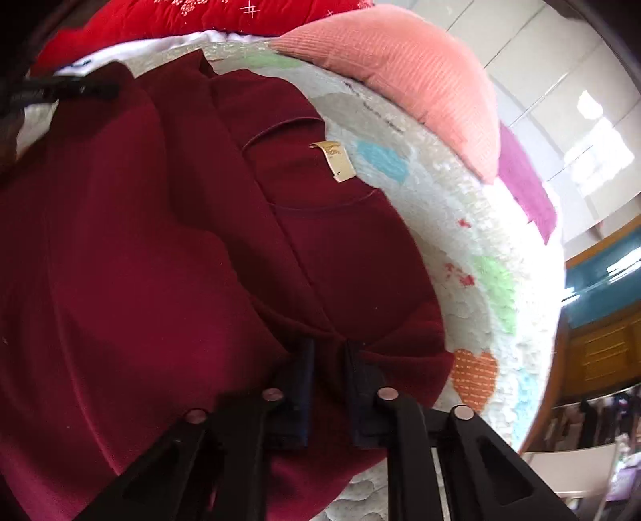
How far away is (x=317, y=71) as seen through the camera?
0.26m

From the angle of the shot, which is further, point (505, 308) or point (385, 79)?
point (385, 79)

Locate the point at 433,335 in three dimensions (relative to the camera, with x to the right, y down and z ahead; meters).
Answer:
(0.068, 0.031, 0.138)

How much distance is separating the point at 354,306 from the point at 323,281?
0.02m

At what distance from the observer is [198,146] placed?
0.444ft

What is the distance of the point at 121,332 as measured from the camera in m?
0.07

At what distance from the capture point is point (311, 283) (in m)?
0.14

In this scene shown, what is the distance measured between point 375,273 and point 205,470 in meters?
0.14

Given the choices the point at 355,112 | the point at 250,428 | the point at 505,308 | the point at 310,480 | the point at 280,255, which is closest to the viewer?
the point at 250,428

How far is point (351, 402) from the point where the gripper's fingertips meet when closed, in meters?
0.05

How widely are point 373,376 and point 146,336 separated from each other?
0.09 metres

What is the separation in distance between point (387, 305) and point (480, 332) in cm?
9.8

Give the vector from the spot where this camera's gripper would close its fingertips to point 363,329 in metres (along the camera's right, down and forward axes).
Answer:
(0.022, -0.012, 0.006)

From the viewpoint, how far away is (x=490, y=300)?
0.19 m

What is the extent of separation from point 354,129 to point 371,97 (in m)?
0.12

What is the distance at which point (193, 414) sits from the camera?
6.4 cm

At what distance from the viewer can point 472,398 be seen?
0.485 ft

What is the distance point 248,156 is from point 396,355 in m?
0.16

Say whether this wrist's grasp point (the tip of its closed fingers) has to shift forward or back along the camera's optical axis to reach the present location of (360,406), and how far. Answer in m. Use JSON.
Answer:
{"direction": "back", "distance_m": 0.056}

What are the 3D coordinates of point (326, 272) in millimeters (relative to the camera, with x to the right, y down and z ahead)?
(3, -7, 142)

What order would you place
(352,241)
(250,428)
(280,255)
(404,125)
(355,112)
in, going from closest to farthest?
(250,428) < (280,255) < (352,241) < (355,112) < (404,125)

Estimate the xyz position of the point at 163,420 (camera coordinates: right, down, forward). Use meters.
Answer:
(-0.065, 0.056, 0.075)

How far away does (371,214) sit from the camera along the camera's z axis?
0.17 meters

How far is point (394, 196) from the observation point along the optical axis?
0.651 feet

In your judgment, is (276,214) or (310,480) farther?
(276,214)

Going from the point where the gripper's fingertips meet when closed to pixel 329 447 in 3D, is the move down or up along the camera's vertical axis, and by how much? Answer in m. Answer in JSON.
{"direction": "down", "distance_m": 0.033}
